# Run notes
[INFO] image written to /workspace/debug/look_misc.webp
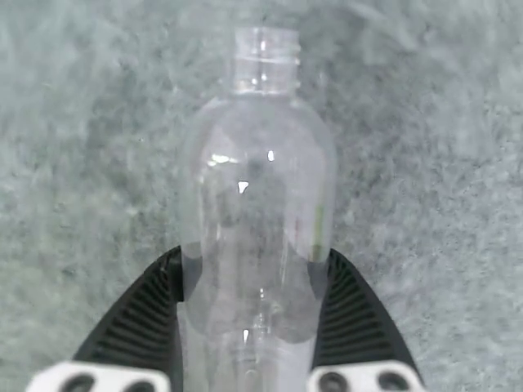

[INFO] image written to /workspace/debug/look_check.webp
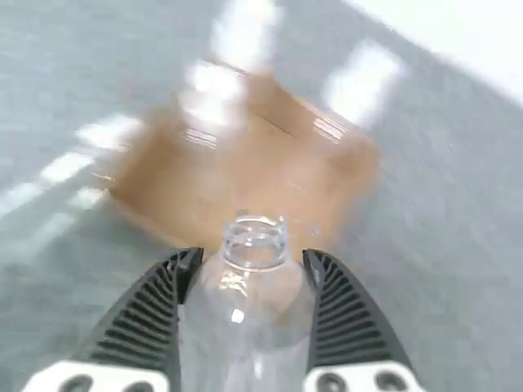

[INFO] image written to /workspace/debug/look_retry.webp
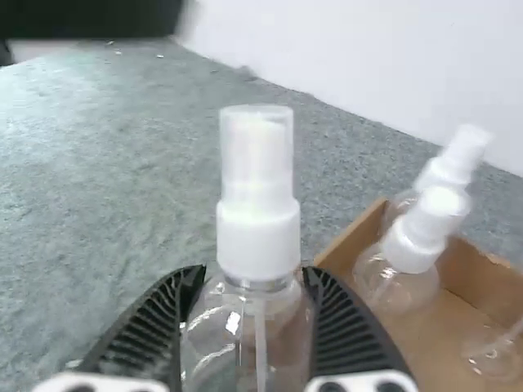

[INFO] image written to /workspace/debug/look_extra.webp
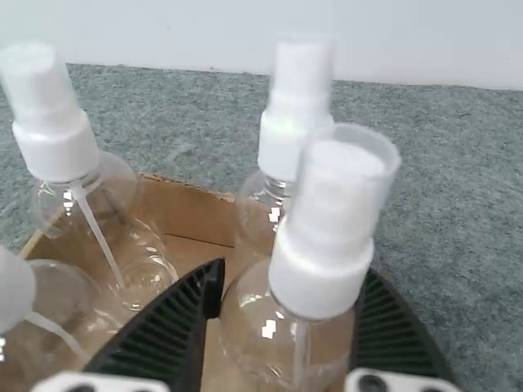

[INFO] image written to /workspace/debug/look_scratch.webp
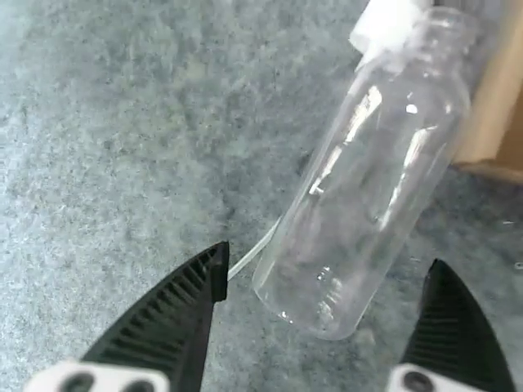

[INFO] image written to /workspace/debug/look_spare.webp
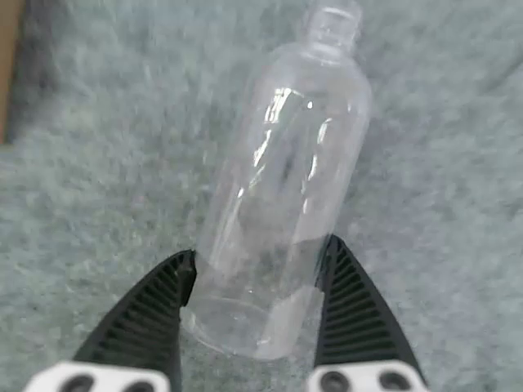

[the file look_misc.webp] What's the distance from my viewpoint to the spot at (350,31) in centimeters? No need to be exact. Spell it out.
thirteen centimetres
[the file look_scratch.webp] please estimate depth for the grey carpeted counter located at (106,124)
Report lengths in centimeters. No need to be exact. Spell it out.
twenty-two centimetres
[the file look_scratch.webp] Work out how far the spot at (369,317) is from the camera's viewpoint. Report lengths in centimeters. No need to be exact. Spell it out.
sixteen centimetres
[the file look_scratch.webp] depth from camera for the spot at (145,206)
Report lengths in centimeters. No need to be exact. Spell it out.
twenty centimetres
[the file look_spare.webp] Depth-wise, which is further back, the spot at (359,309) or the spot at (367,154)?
the spot at (367,154)
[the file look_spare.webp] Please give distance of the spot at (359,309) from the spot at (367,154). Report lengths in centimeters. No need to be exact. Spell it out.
fifteen centimetres
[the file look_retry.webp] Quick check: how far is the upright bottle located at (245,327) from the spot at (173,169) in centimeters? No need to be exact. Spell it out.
thirty-two centimetres
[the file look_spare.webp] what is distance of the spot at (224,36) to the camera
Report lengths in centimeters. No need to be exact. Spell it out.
twenty-two centimetres
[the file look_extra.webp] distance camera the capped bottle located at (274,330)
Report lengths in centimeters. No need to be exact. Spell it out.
ten centimetres
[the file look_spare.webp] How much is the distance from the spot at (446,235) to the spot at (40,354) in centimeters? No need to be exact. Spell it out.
twenty-four centimetres
